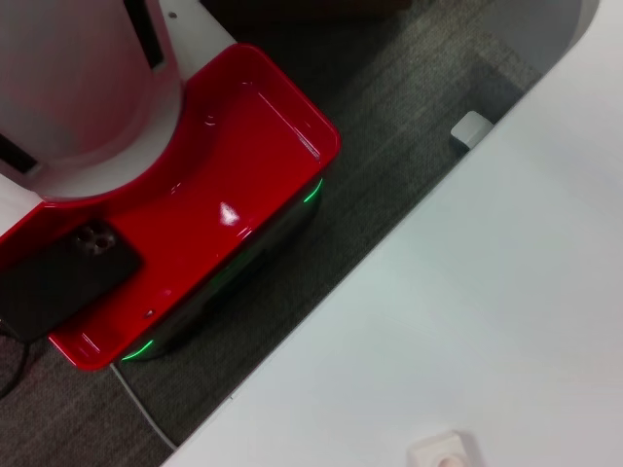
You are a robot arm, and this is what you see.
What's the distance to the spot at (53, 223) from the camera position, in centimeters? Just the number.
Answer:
63
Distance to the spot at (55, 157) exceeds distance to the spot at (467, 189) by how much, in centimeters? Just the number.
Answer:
33
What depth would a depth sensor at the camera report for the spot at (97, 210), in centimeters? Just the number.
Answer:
66
